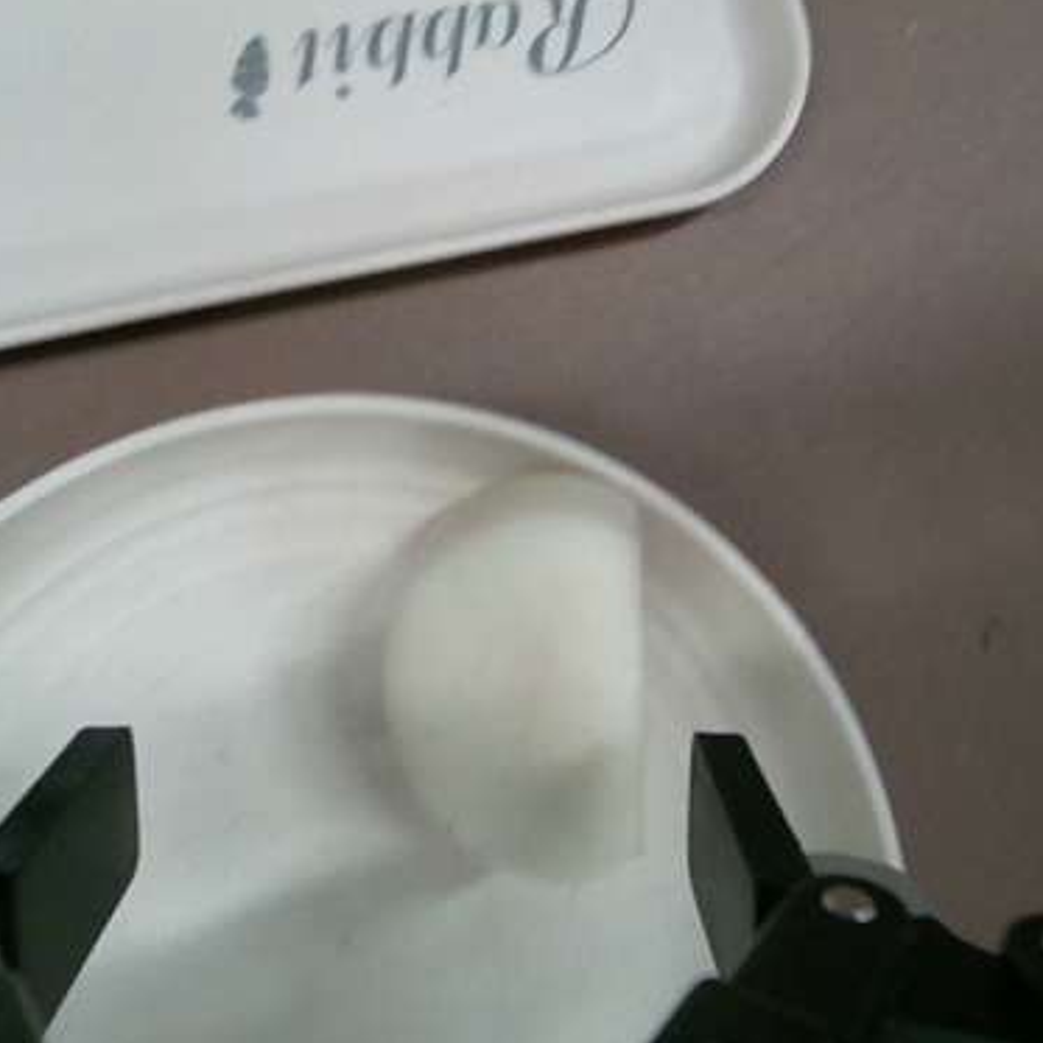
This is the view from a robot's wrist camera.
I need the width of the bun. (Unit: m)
0.047 m

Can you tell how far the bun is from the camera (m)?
0.178 m

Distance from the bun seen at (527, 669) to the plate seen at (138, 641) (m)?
0.071 m

